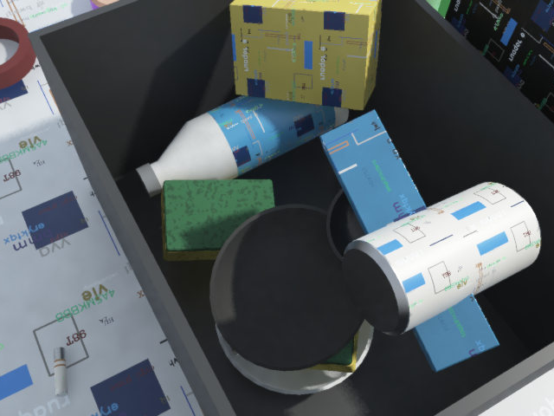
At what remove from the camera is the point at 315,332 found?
1.700ft

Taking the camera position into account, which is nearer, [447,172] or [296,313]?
[296,313]

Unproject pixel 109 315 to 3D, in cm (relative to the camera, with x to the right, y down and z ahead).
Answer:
(-16.4, 10.5, 58.8)

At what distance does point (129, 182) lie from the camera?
66.4cm

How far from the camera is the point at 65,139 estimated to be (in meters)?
0.696

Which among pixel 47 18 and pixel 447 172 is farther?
pixel 47 18

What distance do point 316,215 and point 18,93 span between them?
0.444 meters

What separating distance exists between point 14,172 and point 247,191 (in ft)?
0.958

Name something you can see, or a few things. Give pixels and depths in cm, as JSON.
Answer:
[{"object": "bowl", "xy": [282, 290], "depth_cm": 51.5}, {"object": "battery", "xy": [60, 372], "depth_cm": 54.7}, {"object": "box", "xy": [306, 50], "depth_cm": 51.2}]

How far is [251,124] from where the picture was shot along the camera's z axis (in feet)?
1.832

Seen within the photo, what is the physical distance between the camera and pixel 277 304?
51.5 centimetres

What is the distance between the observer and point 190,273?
2.002 feet

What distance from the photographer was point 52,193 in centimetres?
65.7

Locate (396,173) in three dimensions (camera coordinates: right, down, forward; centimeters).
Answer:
(8.2, -2.4, 42.6)

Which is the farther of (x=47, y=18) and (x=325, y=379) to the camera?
(x=47, y=18)

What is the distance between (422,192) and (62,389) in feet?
1.299

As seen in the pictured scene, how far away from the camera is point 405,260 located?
37.4 cm

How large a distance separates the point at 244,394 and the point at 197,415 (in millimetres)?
46
